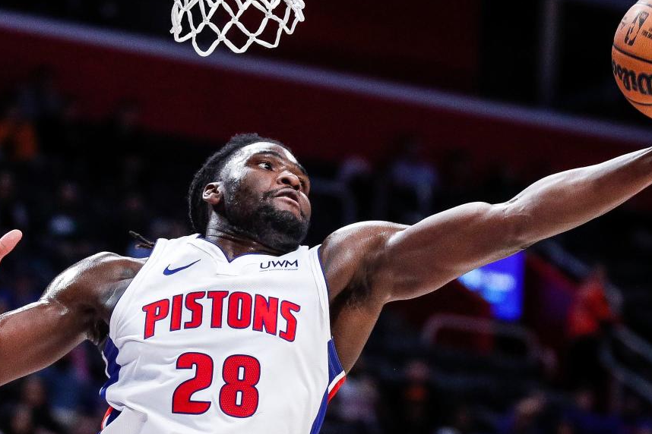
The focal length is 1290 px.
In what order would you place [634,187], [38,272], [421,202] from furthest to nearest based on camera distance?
[421,202], [38,272], [634,187]

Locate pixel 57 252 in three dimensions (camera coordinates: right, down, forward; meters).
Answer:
(-2.41, 0.32, 11.55)

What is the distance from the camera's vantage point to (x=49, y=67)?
15.2 meters

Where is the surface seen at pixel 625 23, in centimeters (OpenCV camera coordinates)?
(95, -62, 411)

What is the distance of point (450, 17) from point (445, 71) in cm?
78

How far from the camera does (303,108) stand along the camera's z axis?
17350 mm

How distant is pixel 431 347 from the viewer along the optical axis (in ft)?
44.6

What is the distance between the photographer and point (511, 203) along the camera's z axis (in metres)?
3.95

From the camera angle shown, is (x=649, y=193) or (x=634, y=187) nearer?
(x=634, y=187)

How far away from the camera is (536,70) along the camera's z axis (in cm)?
1944

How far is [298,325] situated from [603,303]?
1104cm

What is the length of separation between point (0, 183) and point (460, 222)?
8372 millimetres

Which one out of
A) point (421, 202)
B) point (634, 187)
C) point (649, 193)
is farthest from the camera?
point (649, 193)

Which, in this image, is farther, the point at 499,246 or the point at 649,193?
the point at 649,193

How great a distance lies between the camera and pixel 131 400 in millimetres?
3800

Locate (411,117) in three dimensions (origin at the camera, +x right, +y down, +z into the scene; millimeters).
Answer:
(1191, -1381, 17989)

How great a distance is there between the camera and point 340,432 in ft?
36.5

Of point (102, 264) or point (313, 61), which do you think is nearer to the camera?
point (102, 264)

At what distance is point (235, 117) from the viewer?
55.6 feet

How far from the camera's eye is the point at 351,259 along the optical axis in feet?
13.5

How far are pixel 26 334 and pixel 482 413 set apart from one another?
909 centimetres

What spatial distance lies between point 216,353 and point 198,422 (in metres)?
0.21

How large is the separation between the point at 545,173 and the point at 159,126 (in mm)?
5433
